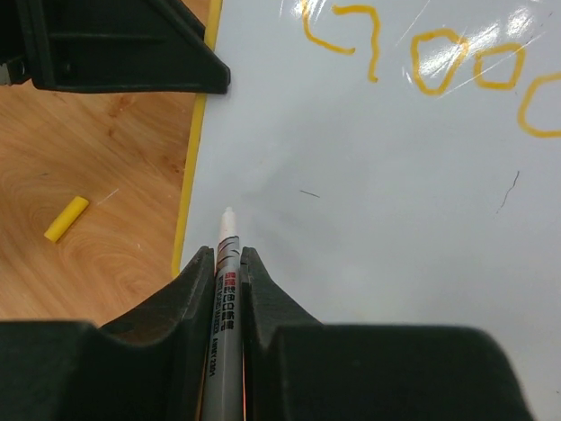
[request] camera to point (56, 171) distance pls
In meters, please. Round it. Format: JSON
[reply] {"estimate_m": 0.32}
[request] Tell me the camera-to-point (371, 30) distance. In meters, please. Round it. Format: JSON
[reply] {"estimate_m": 0.17}
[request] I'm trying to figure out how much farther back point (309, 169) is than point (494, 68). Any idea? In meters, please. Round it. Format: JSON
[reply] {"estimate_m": 0.04}
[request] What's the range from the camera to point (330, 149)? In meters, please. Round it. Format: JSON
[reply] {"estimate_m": 0.20}
